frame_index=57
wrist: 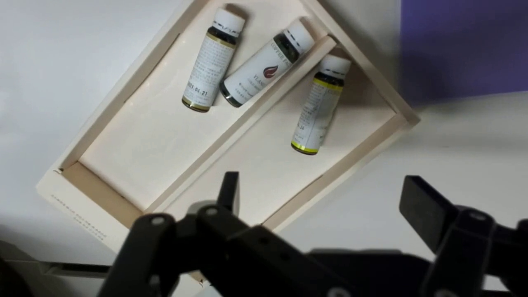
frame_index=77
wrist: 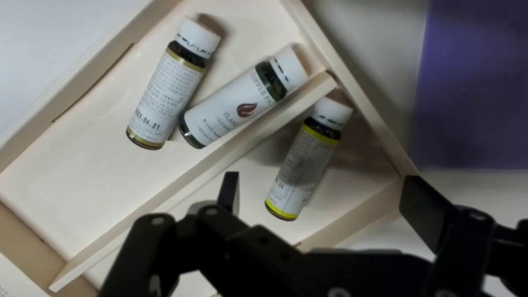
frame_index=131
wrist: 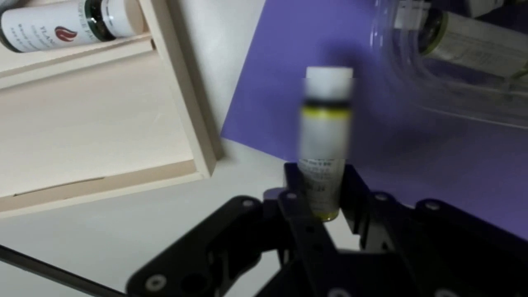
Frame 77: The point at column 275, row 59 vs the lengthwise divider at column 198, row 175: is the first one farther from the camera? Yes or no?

no

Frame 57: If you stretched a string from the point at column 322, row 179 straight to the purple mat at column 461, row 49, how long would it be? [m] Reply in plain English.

Best guess: 0.15 metres.

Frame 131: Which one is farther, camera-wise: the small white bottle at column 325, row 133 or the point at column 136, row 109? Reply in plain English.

My answer is the point at column 136, row 109.

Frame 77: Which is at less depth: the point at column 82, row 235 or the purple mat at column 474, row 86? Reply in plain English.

The closer one is the purple mat at column 474, row 86.

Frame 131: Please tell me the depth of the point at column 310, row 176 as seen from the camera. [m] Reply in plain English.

Estimated at 0.15 metres.

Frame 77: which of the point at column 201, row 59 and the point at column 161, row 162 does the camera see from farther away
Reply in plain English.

The point at column 161, row 162, it's more distant.

